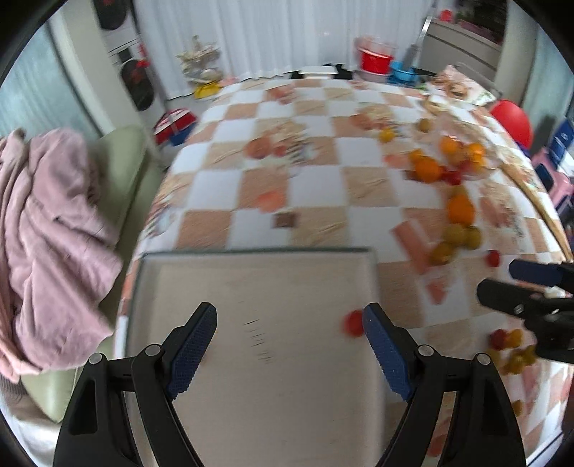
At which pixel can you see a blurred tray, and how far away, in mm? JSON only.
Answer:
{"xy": [250, 287], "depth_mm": 194}

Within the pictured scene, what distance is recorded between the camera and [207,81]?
1.52 m

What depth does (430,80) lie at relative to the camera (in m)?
0.81

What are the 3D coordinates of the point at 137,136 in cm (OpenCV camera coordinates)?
(-50.6, -36.4, 54.5)

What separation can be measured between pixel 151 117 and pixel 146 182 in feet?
4.37

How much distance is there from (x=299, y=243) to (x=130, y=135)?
0.72 metres

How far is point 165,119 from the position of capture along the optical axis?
1117 mm

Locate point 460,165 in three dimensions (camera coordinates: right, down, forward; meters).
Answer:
(0.242, -0.113, 0.227)

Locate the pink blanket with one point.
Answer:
(50,230)

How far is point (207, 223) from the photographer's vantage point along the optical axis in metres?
0.24

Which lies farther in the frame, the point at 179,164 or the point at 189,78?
the point at 189,78

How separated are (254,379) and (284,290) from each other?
82 millimetres

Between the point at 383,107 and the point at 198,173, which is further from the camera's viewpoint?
the point at 383,107

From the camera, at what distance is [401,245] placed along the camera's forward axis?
8.10 inches

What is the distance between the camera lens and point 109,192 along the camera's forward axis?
46.8 cm

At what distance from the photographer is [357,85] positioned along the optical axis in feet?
1.28

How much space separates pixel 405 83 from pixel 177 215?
7.664ft

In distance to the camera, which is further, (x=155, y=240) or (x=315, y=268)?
(x=155, y=240)

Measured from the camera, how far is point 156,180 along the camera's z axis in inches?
27.05
